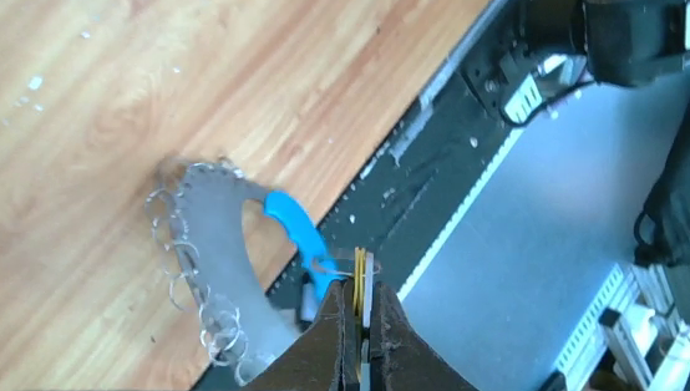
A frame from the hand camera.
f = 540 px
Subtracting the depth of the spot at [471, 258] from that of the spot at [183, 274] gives -18.5 cm.
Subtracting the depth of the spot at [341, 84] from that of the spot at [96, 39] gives -10.5 cm.
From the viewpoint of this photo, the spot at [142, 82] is 34.0 cm away.
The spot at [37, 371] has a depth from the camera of 34.1 cm.
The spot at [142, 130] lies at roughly 34.6 cm from the camera.
